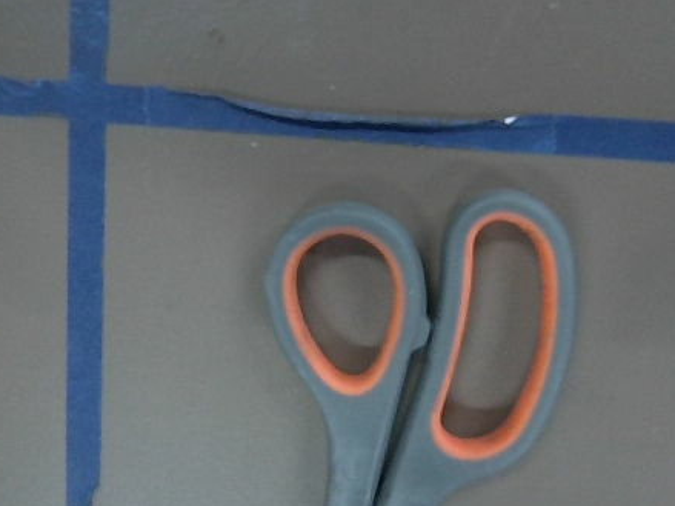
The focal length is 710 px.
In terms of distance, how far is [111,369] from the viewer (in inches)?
7.61

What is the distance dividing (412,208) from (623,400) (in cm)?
7.5

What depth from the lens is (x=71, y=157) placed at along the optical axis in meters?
0.186

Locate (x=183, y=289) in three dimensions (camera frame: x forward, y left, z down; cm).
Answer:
(18.9, 4.1, 1.0)

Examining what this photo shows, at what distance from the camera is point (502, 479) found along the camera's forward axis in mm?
192

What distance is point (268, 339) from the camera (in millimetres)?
190

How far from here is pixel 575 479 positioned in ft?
0.627

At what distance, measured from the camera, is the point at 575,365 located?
7.37 inches

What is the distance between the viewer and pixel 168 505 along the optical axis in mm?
198

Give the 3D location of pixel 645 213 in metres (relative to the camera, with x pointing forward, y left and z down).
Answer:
(0.181, -0.077, -0.010)

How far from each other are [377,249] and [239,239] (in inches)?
1.42

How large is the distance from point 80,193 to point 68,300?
1.16 inches

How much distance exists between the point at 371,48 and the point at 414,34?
11mm

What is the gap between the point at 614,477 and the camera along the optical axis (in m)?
0.191

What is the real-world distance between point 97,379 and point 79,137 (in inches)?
2.56

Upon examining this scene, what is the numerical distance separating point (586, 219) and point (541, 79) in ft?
0.120

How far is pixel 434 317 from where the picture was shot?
0.187 meters

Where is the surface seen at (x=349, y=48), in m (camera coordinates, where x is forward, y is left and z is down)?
(0.179, -0.003, -0.050)
